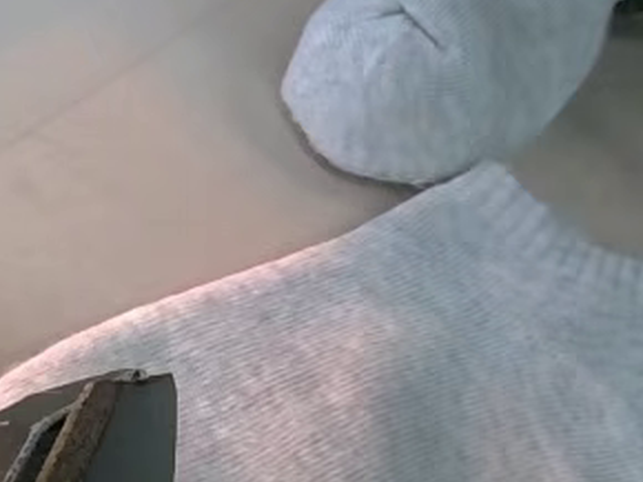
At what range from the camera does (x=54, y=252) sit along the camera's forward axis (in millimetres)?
181

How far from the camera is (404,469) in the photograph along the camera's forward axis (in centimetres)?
16.1

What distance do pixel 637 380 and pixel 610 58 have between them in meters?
0.102

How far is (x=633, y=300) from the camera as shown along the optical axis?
198 mm

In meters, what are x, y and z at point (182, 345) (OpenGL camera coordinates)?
(-0.027, -0.020, -0.169)

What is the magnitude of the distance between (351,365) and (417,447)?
2.1cm

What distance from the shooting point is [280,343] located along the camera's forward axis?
0.566ft

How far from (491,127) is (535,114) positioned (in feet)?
0.049

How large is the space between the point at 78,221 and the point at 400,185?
7.2cm

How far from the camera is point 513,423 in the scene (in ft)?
0.565

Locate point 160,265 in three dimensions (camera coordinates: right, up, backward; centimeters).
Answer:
(-3.3, -0.5, -18.2)

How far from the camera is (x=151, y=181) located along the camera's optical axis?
19.7cm

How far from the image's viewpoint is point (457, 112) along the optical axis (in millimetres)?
220

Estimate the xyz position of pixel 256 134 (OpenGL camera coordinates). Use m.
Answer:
(-0.015, 0.024, -0.209)

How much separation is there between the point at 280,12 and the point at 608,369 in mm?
123

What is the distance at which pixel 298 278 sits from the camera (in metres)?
0.183

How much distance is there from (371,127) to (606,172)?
0.062 metres

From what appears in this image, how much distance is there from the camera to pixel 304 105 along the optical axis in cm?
21.6
